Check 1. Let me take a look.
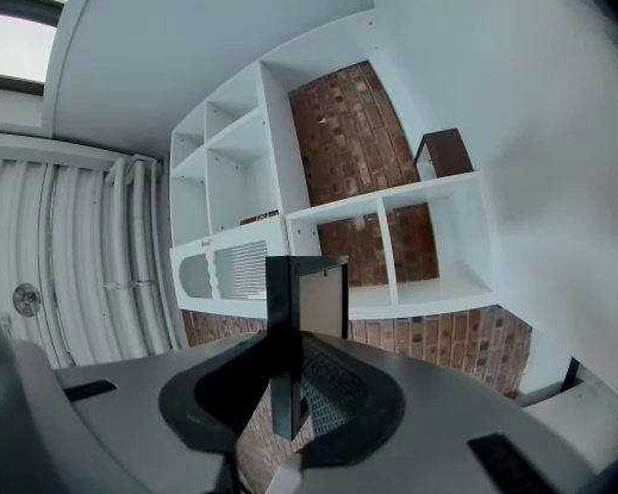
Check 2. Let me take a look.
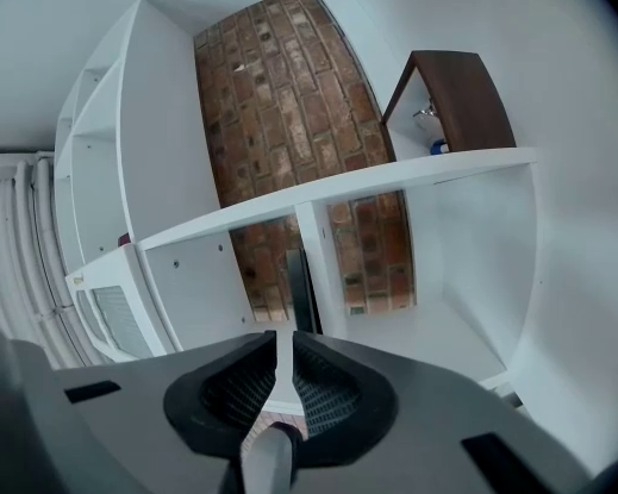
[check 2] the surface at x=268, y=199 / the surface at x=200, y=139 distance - 15.4 inches
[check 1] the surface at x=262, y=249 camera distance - 20.0 inches
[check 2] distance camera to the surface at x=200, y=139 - 14.2 inches
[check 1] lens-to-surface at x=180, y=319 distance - 47.7 inches
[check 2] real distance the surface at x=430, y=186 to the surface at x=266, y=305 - 20.4 inches
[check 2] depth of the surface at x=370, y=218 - 16.9 inches
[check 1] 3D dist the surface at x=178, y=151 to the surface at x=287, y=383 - 44.5 inches
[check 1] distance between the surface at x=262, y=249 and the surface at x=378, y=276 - 18.2 inches
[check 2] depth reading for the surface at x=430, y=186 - 12.5 inches
